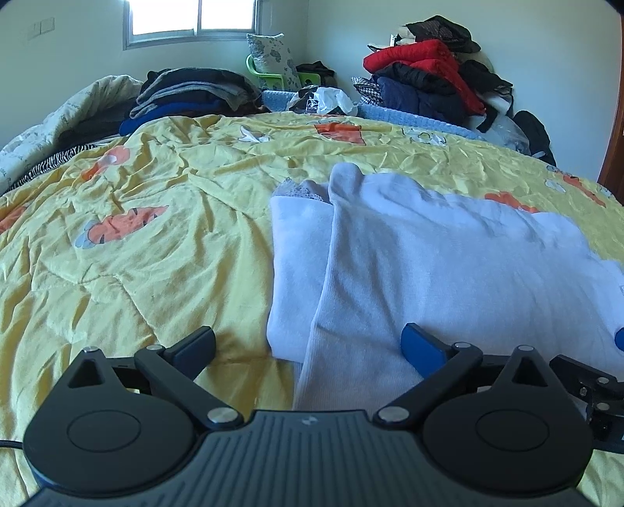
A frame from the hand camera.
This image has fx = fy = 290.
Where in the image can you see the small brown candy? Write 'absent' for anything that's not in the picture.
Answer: absent
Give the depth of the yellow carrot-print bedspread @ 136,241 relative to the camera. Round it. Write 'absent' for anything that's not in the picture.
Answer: Looks like 21cm.
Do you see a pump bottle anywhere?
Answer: no
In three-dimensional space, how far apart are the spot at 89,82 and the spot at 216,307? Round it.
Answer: Around 194cm, point to point.
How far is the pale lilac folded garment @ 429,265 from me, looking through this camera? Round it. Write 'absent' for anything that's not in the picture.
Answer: Roughly 19cm from the viewpoint.
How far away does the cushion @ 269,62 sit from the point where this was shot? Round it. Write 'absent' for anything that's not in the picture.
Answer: Maybe 166cm.
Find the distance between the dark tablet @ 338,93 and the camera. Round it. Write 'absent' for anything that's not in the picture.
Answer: absent
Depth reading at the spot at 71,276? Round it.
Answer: The depth is 17cm.
